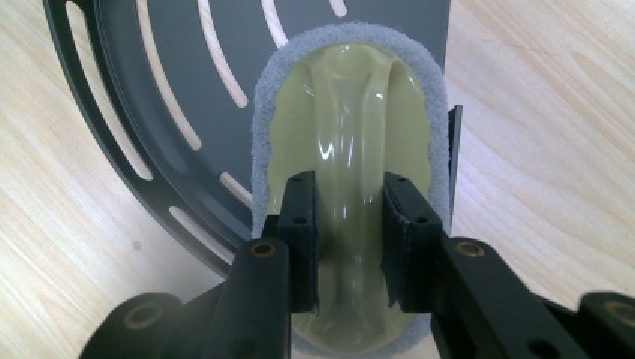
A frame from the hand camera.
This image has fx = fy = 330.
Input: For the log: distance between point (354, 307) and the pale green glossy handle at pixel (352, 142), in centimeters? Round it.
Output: 5 cm
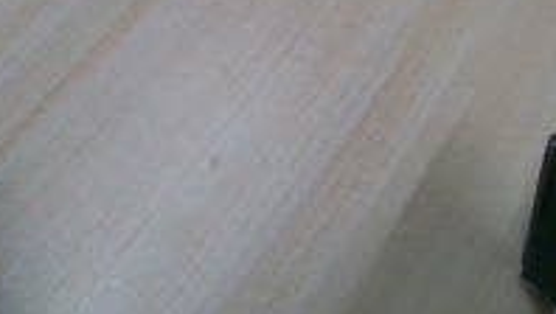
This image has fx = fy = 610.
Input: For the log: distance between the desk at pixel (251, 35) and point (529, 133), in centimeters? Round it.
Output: 6 cm
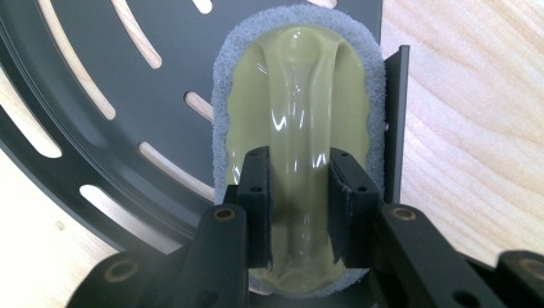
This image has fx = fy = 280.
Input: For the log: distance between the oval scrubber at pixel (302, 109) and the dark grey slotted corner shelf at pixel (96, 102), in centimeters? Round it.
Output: 13 cm
